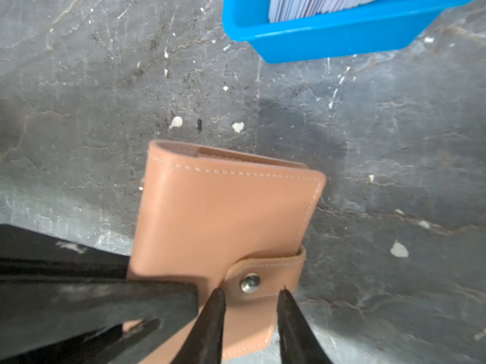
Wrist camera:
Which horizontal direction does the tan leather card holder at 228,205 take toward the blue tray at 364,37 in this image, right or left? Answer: Right
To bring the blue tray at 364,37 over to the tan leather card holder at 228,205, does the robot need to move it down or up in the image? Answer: Down
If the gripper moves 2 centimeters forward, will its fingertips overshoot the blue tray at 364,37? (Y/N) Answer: N
